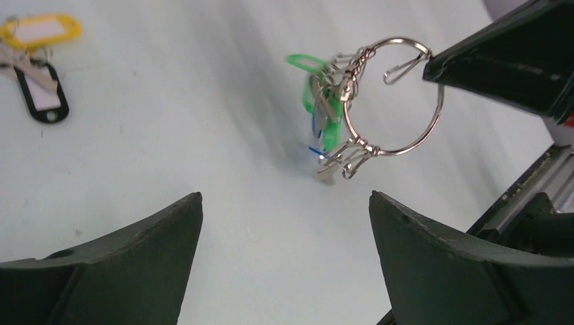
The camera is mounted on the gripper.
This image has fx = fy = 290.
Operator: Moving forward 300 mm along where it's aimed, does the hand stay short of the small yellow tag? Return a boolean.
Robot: False
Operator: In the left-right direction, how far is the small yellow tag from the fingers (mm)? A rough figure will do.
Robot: left 180
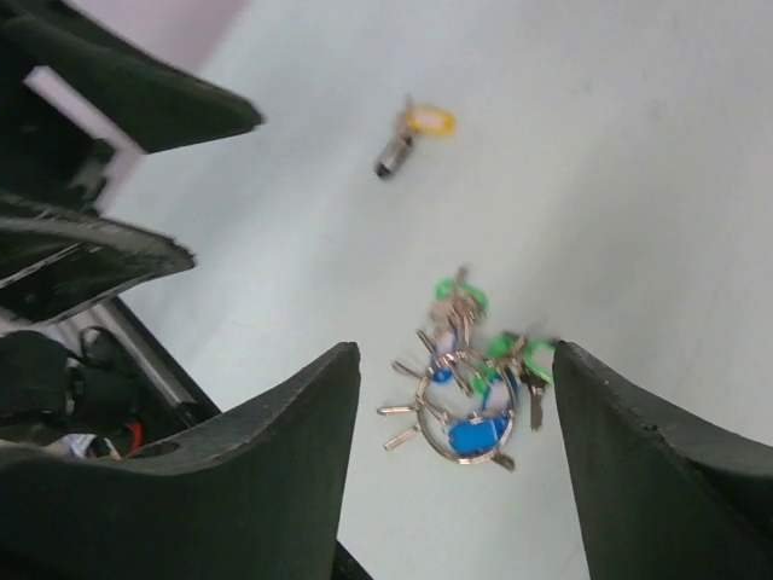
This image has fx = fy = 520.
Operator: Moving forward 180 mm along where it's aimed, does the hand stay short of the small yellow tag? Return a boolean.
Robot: True
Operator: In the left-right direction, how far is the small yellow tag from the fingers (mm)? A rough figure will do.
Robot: left 26
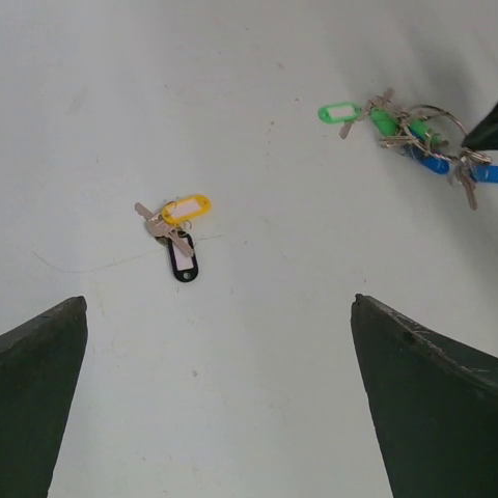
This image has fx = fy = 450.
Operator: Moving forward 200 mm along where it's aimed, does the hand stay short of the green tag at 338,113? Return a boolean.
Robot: True
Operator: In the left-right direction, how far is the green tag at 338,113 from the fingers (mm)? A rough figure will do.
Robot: right 130
